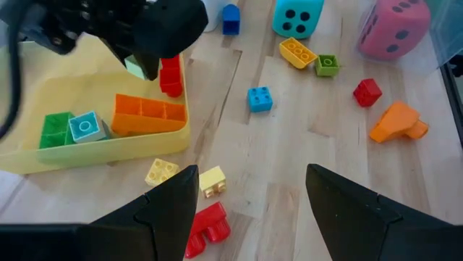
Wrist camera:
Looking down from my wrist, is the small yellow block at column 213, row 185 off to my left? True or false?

True

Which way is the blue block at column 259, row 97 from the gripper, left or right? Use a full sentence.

Compared with the jaws, the blue block at column 259, row 97 is off to the right.

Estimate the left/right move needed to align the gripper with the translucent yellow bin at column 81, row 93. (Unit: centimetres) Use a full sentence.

The lateral shift required before the jaws line up with the translucent yellow bin at column 81, row 93 is 25.8 cm to the left.

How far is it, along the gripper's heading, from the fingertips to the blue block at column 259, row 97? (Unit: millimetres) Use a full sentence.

The gripper's remaining advance to be level with the blue block at column 259, row 97 is 258 mm.

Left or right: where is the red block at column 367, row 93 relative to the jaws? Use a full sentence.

To bring the tool in line with the red block at column 367, row 93, nudge it right.

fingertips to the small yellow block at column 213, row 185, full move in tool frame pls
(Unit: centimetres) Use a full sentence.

The hand-frame displacement from the fingertips to the small yellow block at column 213, row 185 is 3.5 cm to the left, 10.0 cm down and 14.5 cm forward.

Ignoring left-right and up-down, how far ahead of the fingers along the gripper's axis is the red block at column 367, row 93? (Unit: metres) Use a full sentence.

The forward offset of the red block at column 367, row 93 from the gripper's fingertips along the gripper's axis is 0.266 m.

